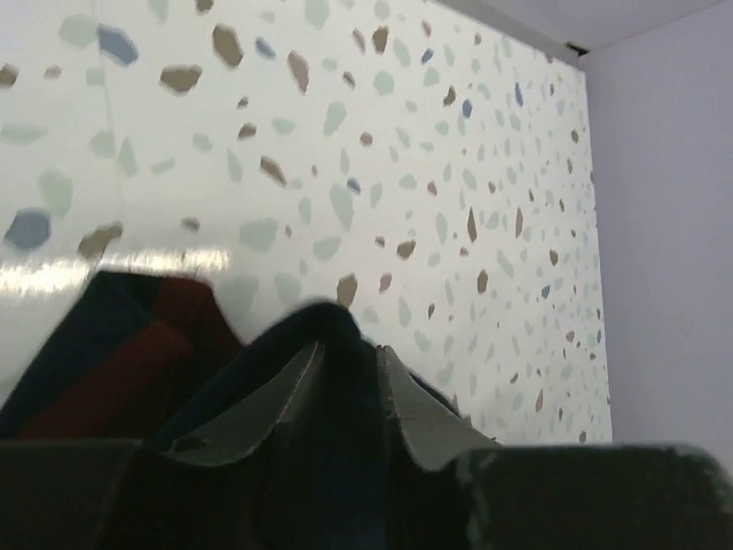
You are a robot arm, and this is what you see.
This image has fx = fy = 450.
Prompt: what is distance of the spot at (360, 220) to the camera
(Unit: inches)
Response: The depth is 10.5 inches.

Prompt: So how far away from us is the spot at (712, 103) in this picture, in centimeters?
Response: Depth: 46.9 centimeters.

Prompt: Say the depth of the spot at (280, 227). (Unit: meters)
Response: Close to 0.228 meters.

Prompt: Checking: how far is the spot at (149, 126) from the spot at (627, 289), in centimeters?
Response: Best guess: 55.3 centimeters.

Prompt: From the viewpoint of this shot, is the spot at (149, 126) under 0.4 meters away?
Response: Yes.

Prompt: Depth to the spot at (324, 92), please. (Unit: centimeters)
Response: Its depth is about 25.1 centimeters.

